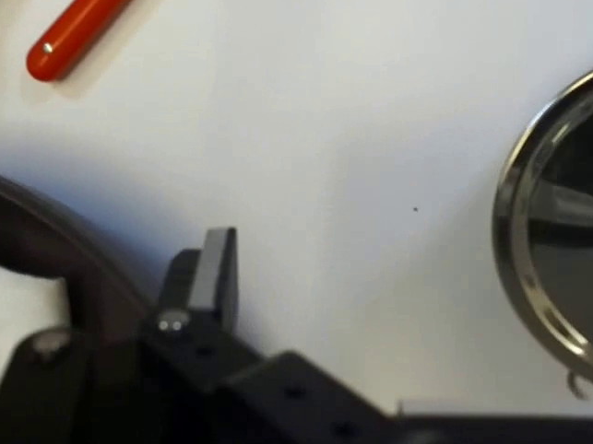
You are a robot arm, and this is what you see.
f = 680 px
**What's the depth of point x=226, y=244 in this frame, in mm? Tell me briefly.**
146 mm from the camera.

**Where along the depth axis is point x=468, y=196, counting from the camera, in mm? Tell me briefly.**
About 260 mm.

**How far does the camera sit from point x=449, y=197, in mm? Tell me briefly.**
Estimated at 262 mm.

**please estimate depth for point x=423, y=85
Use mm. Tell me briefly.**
It's roughly 254 mm from the lens.

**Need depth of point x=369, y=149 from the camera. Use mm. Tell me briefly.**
266 mm.

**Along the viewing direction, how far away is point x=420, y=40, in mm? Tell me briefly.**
Somewhere near 250 mm.

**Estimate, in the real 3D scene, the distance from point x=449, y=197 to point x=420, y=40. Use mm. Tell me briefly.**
61 mm or so.

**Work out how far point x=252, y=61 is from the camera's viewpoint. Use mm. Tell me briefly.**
I'd estimate 271 mm.

